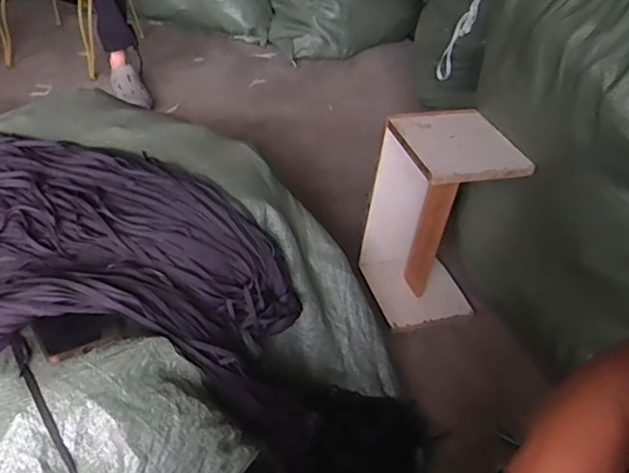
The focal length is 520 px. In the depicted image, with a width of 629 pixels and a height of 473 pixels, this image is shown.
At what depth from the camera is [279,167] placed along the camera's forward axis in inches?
72.40

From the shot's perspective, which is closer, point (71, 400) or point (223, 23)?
point (71, 400)

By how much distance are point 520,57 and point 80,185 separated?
782 mm

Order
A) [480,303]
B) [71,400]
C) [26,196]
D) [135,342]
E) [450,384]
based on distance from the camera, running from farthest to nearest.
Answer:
[480,303] > [450,384] > [26,196] > [135,342] > [71,400]

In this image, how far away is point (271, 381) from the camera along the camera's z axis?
759 millimetres

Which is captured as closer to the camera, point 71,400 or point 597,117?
point 71,400

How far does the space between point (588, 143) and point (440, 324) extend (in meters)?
0.506

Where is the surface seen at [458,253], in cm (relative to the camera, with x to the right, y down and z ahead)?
(35.3, 4.1, 128.5)

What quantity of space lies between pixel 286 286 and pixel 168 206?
223 millimetres

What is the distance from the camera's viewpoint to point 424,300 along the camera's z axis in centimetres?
124.5

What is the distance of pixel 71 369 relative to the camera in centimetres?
56.8

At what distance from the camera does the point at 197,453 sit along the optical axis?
59.4 centimetres

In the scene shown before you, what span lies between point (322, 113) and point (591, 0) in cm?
130.0

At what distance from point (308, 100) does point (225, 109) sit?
0.335 m

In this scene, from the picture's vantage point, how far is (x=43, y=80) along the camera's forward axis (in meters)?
1.948

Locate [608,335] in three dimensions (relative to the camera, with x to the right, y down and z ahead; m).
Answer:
(0.517, 0.175, 0.920)

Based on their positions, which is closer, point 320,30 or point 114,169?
point 114,169

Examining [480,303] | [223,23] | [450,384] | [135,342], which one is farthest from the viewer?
[223,23]

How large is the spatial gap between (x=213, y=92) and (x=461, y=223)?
1.228m

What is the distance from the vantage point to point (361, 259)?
129.7 centimetres

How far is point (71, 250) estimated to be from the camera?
0.737 metres

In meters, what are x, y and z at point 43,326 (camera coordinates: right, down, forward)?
(-0.322, 0.107, 0.624)

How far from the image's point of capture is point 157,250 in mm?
735
